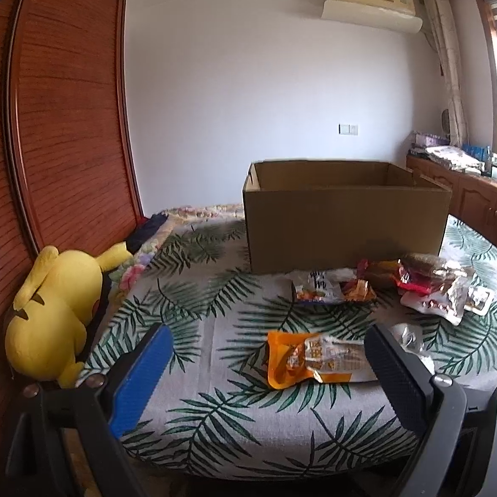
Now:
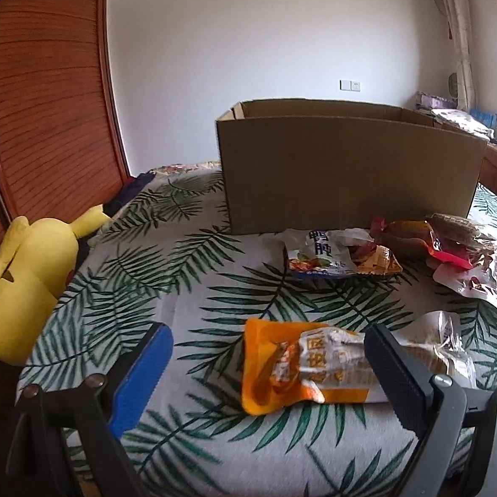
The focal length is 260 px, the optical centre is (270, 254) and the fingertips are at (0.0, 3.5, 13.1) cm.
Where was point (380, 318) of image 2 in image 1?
[361, 330]
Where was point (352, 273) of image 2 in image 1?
[341, 301]
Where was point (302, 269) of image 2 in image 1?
[305, 299]
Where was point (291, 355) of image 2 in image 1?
[299, 351]
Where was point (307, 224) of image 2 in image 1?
[309, 265]
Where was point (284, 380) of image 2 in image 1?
[295, 366]
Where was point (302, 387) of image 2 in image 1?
[307, 370]
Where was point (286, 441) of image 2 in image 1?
[298, 405]
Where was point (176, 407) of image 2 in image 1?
[220, 389]
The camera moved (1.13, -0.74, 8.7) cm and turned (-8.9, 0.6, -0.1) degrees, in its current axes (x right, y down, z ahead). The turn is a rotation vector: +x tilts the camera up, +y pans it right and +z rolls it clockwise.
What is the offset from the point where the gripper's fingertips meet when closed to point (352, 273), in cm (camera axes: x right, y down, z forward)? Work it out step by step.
Match in image 1: (341, 301)
Lens distortion: too large to triangulate
Estimated depth: about 19.5 cm
Right of the camera: about 6.4 cm
Down from the camera: about 1.4 cm
From the fingertips = (right, down, depth) - fingertips = (6.4, 1.4, 19.5) - (0.0, 3.5, 13.1) = (6.4, -2.1, 6.4) cm
Would the fingertips close on that exact spot? no
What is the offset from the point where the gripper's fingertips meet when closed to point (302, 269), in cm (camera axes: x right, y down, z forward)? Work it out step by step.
Match in image 1: (305, 299)
Lens distortion: too large to triangulate
Estimated depth: about 20.1 cm
Right of the camera = (x - centre x) * depth / focal length = (302 - 270) * 20.1 / 260 = 2.5 cm
Down from the camera = (y - centre y) * depth / focal length = (269 - 254) * 20.1 / 260 = 1.2 cm
From the fingertips = (right, down, depth) - fingertips = (2.5, 1.2, 20.1) - (0.0, 3.5, 13.1) = (2.5, -2.3, 7.0) cm
Would the fingertips close on that exact spot? no
